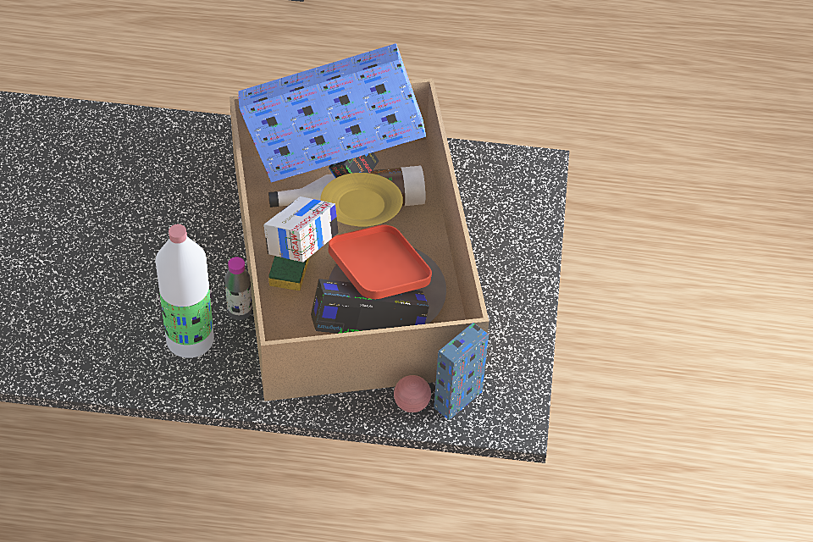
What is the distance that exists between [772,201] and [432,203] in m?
1.279

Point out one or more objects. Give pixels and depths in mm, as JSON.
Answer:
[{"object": "box", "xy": [461, 371], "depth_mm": 2983}]

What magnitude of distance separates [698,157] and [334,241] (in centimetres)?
153.3

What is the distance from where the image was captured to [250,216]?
335.6 cm

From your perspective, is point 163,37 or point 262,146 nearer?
point 262,146

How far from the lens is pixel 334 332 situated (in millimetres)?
3088

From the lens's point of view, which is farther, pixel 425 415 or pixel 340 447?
pixel 340 447

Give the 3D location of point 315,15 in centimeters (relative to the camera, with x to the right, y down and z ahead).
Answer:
(-24.9, -69.8, 469.7)

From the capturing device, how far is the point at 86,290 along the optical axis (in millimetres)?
3235

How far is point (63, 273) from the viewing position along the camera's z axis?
3.259 m

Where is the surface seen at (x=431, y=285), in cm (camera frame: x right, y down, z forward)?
(4.7, 2.8, 324.9)

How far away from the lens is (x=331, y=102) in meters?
3.178

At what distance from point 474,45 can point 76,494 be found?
1.685 meters

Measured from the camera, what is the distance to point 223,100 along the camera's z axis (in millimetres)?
4488

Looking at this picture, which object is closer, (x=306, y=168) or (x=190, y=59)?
(x=306, y=168)

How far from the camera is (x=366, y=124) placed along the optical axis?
3217mm

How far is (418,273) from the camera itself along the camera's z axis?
314.6 centimetres

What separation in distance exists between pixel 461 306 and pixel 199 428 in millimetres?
890
